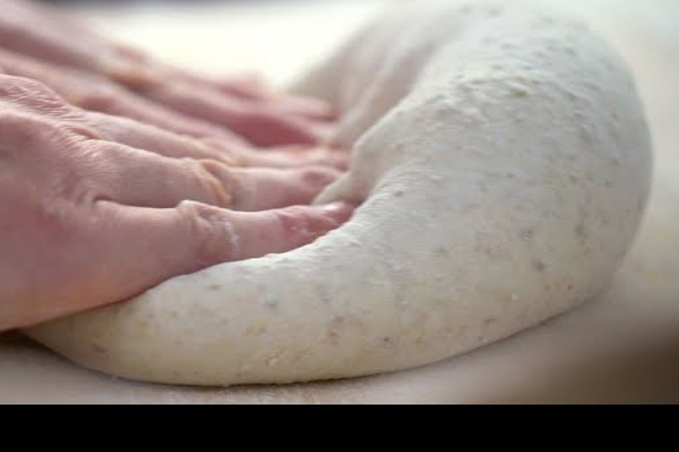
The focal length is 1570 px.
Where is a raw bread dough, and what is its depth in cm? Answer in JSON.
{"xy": [429, 219], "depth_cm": 52.8}
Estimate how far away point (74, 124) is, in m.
0.537
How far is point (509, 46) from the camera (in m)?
0.586
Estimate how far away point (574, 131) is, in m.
0.552
